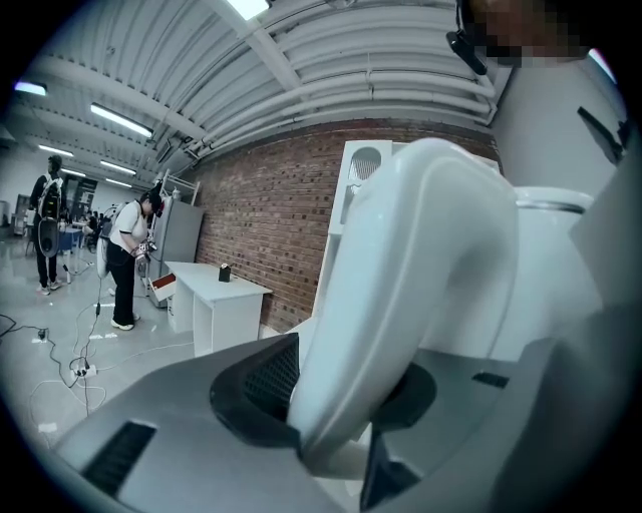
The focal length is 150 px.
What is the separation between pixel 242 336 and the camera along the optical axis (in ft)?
3.60

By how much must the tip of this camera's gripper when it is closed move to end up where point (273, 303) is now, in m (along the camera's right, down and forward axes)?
(-0.464, 0.390, 1.272)

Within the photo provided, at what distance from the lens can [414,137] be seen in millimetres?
1019

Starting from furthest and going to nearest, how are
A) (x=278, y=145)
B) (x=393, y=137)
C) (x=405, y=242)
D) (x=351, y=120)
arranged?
(x=278, y=145)
(x=351, y=120)
(x=393, y=137)
(x=405, y=242)

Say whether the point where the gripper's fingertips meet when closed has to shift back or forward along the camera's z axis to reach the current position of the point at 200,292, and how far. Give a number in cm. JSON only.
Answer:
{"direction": "forward", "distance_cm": 74.8}

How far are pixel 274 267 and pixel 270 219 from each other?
19.23 inches

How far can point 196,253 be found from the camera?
2.02 m

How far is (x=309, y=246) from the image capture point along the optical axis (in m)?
1.29

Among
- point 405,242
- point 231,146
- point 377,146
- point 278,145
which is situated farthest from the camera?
point 231,146

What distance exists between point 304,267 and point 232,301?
632mm

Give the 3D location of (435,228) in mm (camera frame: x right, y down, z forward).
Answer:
(41, -10, 46)

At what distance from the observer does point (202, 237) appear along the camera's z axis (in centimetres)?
197.8

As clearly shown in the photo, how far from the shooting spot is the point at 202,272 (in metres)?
1.35

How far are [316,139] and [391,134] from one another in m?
0.77

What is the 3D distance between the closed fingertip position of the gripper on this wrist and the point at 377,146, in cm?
108.4

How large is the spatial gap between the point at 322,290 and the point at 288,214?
837mm

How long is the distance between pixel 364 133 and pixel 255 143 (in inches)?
60.10

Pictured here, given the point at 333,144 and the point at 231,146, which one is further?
the point at 231,146

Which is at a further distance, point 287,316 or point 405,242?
point 287,316

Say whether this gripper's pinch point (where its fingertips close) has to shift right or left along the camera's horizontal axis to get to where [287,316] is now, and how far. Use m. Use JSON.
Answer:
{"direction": "left", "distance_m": 0.314}

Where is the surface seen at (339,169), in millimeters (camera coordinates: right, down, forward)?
(169, -793, 1254)

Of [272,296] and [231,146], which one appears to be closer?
[272,296]

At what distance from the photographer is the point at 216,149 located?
6.139 feet

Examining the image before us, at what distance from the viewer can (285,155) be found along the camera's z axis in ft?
4.95

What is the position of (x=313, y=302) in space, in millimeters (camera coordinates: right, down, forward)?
(-62, 379, 1235)

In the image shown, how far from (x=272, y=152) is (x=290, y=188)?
684mm

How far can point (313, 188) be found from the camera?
1332 mm
